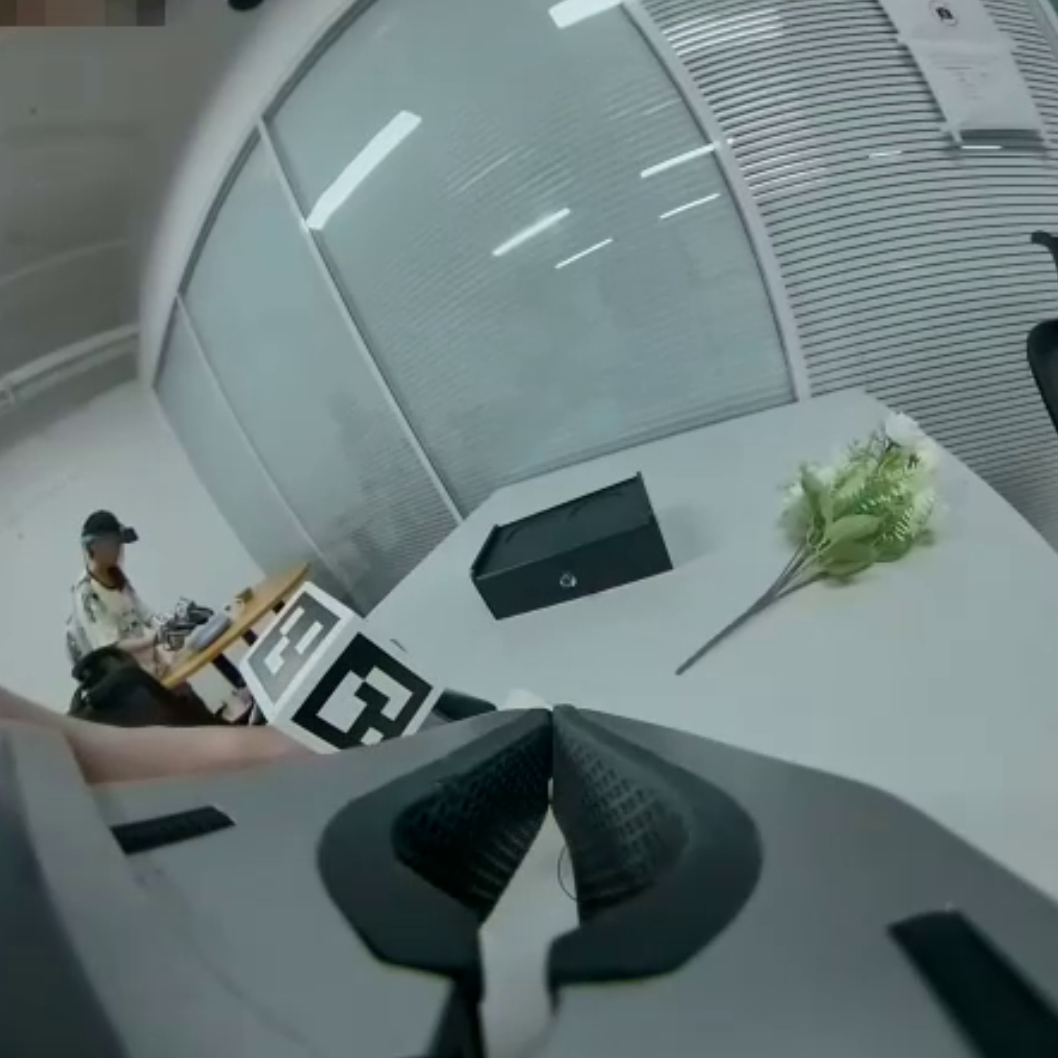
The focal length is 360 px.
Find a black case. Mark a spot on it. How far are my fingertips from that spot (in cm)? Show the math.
Where the fingertips would meet: at (528, 699), depth ≈ 10.7 cm
Black case: at (573, 546), depth ≈ 42.7 cm
Ahead = object depth - fingertip depth = 42.7 - 10.7 = 32.0 cm
Right of the fingertips ≈ 3.4 cm
Down from the fingertips ≈ -3.2 cm
Straight-line distance = √(ahead² + right² + down²) = √(32.0² + 3.4² + (-3.2)²) = 32.3 cm
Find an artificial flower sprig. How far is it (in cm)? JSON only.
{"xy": [853, 513], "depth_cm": 26.8}
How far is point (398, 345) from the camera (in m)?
1.013
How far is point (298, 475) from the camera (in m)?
1.515
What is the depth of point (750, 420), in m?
0.737
